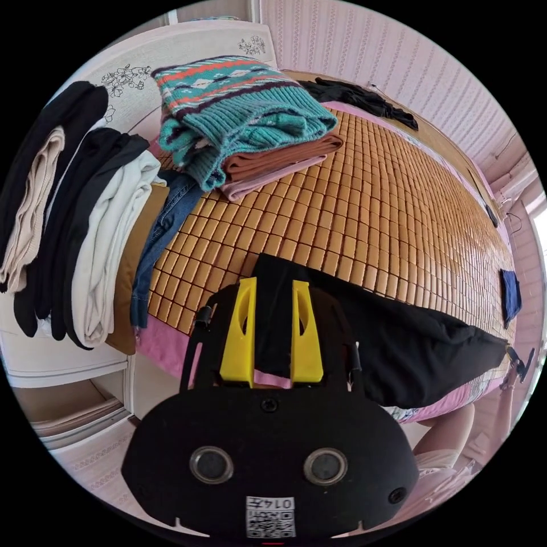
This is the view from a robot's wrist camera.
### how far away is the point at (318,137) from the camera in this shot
roughly 21.0 centimetres

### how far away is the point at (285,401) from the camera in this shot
roughly 4.7 centimetres

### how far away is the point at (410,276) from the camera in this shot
roughly 26.0 centimetres

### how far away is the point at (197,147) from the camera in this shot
roughly 18.4 centimetres

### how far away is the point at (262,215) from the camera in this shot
roughly 29.1 centimetres

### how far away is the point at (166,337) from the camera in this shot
roughly 25.2 centimetres

